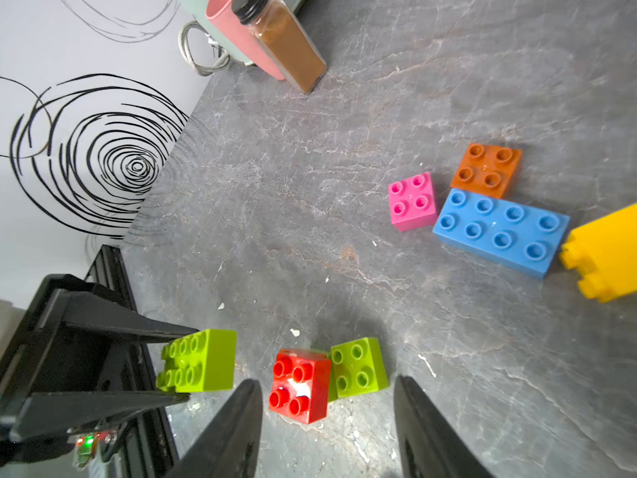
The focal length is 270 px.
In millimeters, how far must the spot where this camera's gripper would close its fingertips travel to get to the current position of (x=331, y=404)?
131

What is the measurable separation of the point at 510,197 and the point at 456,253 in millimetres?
49

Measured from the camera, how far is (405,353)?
185 mm

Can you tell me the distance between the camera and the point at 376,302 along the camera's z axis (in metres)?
0.208

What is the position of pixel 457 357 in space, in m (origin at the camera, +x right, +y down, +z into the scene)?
(0.088, 0.070, 0.166)

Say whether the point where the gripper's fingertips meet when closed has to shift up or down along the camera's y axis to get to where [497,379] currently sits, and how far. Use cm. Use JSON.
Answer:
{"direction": "down", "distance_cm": 2.6}

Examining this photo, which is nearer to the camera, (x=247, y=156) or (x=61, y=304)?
(x=61, y=304)

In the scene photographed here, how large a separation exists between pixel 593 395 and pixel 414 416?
0.124 metres

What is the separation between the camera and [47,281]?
0.612ft

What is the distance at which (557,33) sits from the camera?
18.3cm

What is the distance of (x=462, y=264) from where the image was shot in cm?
18.0

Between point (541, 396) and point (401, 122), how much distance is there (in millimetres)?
208

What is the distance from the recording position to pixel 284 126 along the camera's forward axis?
0.343m

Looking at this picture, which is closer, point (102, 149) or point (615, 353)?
point (615, 353)

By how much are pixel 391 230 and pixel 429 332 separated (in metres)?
0.078

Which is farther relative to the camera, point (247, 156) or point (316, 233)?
point (247, 156)

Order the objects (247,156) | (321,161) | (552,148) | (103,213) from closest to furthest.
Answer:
(552,148), (321,161), (247,156), (103,213)

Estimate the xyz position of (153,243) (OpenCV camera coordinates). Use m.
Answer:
(-0.285, 0.008, 0.471)

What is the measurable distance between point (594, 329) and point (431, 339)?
83 millimetres

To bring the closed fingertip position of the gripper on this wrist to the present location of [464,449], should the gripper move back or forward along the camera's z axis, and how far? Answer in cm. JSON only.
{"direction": "back", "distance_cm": 3.4}

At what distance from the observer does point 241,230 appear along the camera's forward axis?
1.095 feet

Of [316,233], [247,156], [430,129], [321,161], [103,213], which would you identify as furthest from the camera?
[103,213]

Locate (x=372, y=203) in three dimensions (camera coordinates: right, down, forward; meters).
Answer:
(0.048, -0.029, 0.235)

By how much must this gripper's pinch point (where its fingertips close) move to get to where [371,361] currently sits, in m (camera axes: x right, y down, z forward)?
(0.032, 0.026, 0.083)

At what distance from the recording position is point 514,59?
19.6cm

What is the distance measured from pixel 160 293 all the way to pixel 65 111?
36.5 centimetres

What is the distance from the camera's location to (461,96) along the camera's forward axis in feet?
0.697
